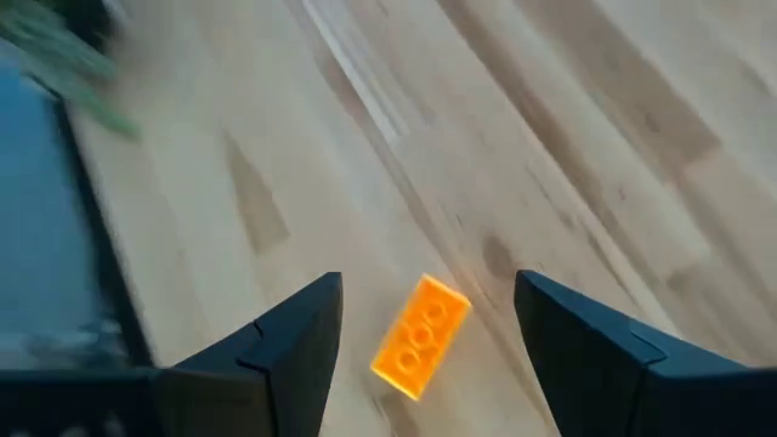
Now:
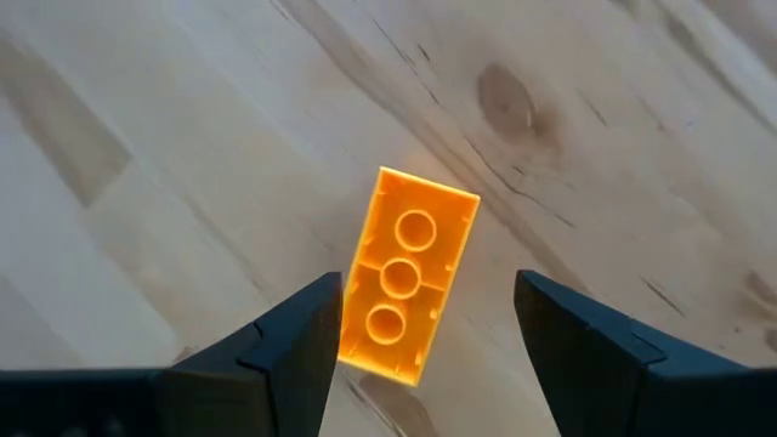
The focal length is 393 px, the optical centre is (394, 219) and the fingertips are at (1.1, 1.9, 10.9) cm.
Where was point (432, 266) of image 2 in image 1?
[439, 335]
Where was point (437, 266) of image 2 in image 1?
[441, 336]
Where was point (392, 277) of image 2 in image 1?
[418, 333]
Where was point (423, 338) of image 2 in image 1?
[425, 374]
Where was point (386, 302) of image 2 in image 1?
[411, 350]
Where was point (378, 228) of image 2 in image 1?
[416, 306]
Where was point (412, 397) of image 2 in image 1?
[412, 421]
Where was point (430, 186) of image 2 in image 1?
[446, 291]
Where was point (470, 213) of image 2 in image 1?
[464, 311]
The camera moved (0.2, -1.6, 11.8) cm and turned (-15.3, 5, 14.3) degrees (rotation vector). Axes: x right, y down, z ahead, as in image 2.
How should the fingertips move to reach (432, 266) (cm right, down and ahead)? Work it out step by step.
Same point in image 1: (439, 335)
Lens distortion: small
Without the rotation = (439, 335) rotated by (15.3, -5, -14.3) degrees = (417, 218)
Disparity in y = 218 − 266 = -48 px
Pixels from centre = 218 − 219 = -1 px
Depth = (focal length × move down − pixels from centre × move ahead) ÷ disparity = (393 × (-1.6) − (-1) × 11.8) ÷ (-48) = (-628.8 − (-11.8)) ÷ (-48) = -617 ÷ (-48) = 12.9 cm
Right of the camera = (x − centre x) × depth ÷ focal length = (432 − 394) × 12.9 ÷ 393 = 1.2 cm
Down from the camera = (y − centre y) × depth ÷ focal length = (266 − 219) × 12.9 ÷ 393 = 1.5 cm
From the fingertips = (right, down, depth) − fingertips = (1.2, 1.5, 12.9) − (1.1, 1.9, 10.9) = (0.1, -0.4, 2.0) cm
Between the fingers? no
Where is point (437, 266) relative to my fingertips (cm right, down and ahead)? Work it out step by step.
Same point in image 1: (441, 336)
Lens distortion: small
Without the rotation = (441, 336) rotated by (15.3, -5, -14.3) degrees = (419, 218)
Disparity in y = 218 − 266 = -48 px
Pixels from centre = 218 − 219 = -1 px
Depth = (focal length × move down − pixels from centre × move ahead) ÷ disparity = (393 × (-1.6) − (-1) × 11.8) ÷ (-48) = (-628.8 − (-11.8)) ÷ (-48) = -617 ÷ (-48) = 12.9 cm
Right of the camera = (x − centre x) × depth ÷ focal length = (437 − 394) × 12.9 ÷ 393 = 1.4 cm
Down from the camera = (y − centre y) × depth ÷ focal length = (266 − 219) × 12.9 ÷ 393 = 1.5 cm
From the fingertips = (right, down, depth) − fingertips = (1.4, 1.5, 12.9) − (1.1, 1.9, 10.9) = (0.3, -0.4, 2.0) cm
Between the fingers? no
